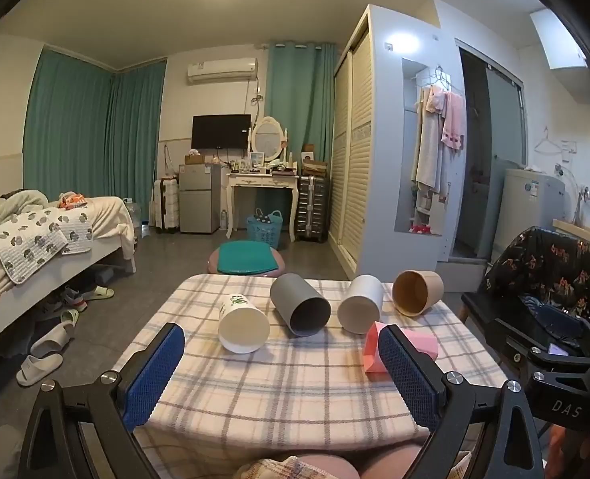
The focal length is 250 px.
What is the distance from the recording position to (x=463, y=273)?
63.87 inches

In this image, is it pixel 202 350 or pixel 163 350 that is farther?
pixel 202 350

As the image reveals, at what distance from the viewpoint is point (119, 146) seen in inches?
108.24

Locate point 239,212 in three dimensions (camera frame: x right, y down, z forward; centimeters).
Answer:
(-64.7, -32.4, 283.7)

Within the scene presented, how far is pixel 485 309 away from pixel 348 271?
4.204 ft

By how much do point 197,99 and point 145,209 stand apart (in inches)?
64.66

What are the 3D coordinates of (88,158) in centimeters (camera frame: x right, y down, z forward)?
(-278.2, -119.3, 235.6)

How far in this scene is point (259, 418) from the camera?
21.0 centimetres

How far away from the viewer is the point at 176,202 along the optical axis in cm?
262.2

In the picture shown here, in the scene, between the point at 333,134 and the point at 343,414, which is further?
the point at 333,134

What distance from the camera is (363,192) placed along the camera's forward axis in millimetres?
1634

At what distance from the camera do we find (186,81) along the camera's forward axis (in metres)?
2.545

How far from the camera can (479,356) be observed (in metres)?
0.294

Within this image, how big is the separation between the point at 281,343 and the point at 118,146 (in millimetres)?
3832

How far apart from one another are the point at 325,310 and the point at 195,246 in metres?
2.195

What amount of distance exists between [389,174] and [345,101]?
1219 mm

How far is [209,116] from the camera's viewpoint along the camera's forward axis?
8.682 feet

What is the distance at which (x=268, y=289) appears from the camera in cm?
50.8

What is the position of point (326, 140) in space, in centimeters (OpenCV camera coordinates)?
(38.8, -118.9, 277.1)

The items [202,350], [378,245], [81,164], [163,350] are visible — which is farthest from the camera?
[81,164]

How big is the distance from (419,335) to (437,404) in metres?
0.270

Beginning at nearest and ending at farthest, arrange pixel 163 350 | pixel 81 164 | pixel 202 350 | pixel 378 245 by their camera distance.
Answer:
1. pixel 163 350
2. pixel 202 350
3. pixel 378 245
4. pixel 81 164

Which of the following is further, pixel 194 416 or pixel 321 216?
pixel 321 216
